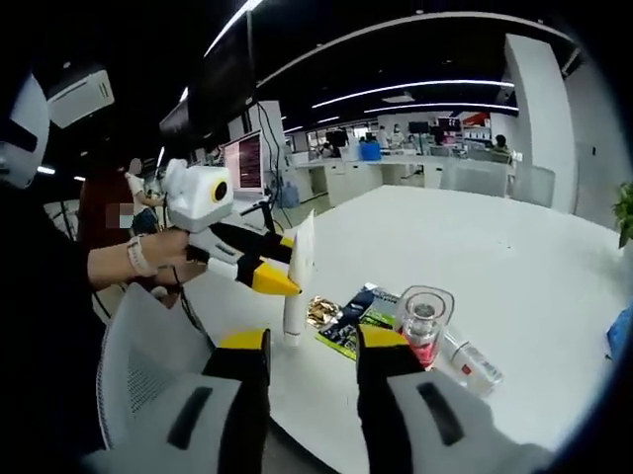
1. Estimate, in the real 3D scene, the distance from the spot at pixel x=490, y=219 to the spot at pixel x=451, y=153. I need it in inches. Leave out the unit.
126.2
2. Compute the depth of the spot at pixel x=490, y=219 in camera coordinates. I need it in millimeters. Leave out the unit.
539
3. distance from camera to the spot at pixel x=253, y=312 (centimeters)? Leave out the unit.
37.6
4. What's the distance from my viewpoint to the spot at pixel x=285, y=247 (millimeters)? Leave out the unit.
249
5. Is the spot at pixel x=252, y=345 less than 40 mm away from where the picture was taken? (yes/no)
No
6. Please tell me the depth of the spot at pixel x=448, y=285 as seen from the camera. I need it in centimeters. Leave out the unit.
33.6
